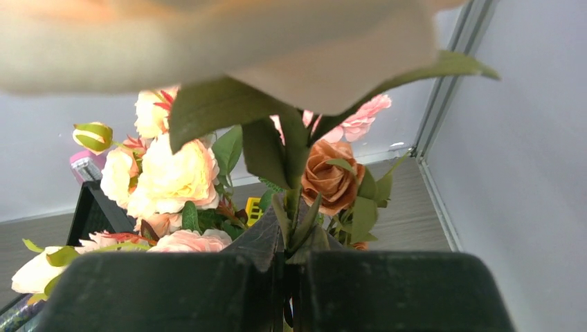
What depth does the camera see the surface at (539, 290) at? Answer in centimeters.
The surface at (539, 290) sits about 41.6 centimeters away.
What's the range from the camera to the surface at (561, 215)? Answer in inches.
14.1 inches from the camera.
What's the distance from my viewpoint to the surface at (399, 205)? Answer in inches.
25.3 inches or so.
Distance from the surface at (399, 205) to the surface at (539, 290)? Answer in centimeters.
Approximately 27.3 centimeters.
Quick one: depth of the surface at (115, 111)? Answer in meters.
I'd estimate 0.509 meters.
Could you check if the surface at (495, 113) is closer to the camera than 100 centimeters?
yes
